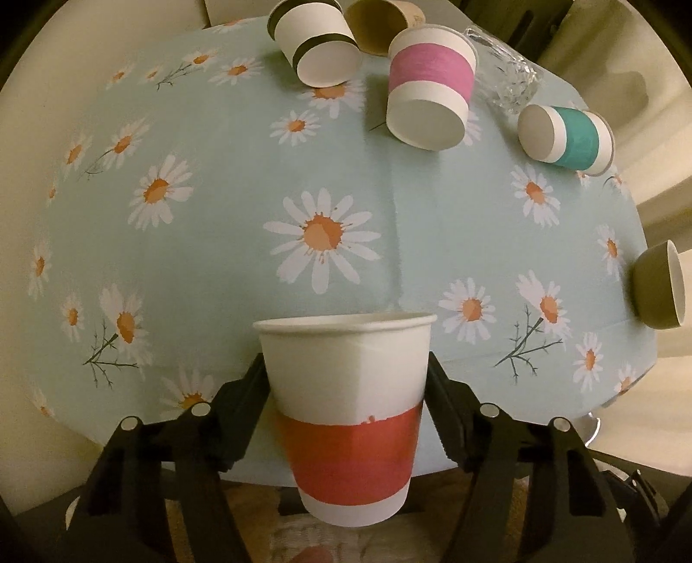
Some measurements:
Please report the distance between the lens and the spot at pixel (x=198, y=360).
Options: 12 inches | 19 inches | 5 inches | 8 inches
5 inches
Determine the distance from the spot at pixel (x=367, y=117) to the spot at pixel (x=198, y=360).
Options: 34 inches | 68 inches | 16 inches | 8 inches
8 inches
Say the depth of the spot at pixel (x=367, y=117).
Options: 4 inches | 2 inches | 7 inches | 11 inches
7 inches
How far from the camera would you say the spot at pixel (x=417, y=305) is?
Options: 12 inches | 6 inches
6 inches
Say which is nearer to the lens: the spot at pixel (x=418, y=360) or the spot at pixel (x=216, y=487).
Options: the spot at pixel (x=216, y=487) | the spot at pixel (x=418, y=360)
the spot at pixel (x=216, y=487)
